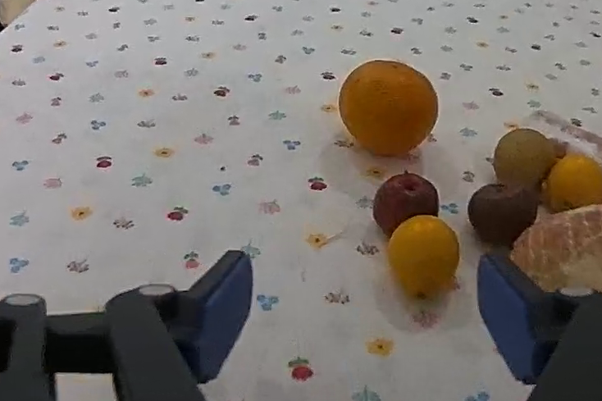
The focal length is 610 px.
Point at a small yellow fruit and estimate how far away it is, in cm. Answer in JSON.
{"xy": [422, 246], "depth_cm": 19.4}
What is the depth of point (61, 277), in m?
0.182
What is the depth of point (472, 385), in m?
0.169
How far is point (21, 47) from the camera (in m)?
0.306
